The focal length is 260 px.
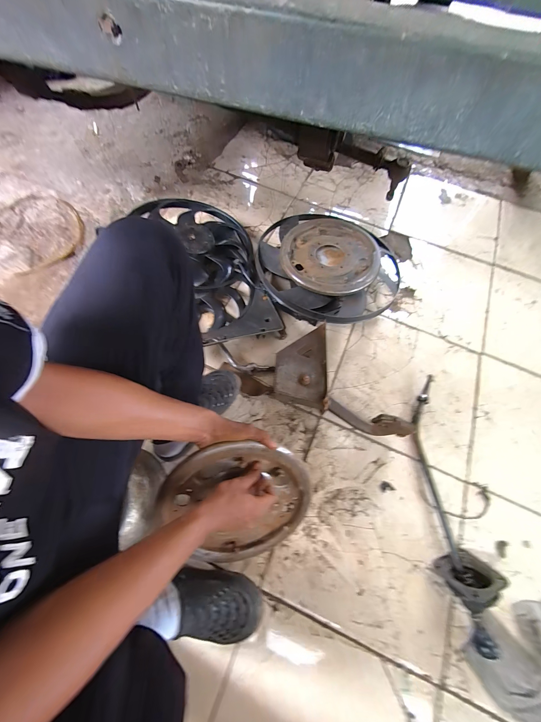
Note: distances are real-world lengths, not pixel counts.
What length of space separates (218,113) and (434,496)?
4.871ft

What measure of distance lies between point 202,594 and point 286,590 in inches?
7.19

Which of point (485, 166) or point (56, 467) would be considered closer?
point (56, 467)

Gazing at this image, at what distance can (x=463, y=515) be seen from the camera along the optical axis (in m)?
0.61

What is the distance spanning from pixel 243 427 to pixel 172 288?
0.26 meters

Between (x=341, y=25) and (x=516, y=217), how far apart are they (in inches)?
41.75

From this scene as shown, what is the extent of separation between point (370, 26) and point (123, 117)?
1.26 metres

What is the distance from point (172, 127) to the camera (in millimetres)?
1065

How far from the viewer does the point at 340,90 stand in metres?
0.32

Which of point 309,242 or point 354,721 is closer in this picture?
point 354,721

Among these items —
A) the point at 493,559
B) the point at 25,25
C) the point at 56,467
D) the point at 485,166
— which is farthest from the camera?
the point at 485,166

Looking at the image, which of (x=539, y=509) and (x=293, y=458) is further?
(x=539, y=509)

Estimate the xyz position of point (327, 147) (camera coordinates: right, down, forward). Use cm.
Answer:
(10.4, -38.6, 46.2)

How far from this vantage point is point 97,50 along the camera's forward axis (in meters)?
0.36

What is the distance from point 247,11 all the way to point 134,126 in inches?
42.09

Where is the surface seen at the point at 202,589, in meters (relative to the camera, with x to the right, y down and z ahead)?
(-0.128, 0.432, 0.483)

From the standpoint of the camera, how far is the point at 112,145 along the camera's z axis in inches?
38.63

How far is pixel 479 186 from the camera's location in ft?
3.23

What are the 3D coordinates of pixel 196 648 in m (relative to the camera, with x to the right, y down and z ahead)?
(-0.138, 0.536, 0.476)

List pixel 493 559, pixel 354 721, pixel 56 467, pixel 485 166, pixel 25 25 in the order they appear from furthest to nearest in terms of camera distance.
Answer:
pixel 485 166
pixel 493 559
pixel 354 721
pixel 25 25
pixel 56 467

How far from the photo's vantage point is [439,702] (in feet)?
1.58

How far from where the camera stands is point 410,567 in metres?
0.57

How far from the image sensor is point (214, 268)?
775 millimetres
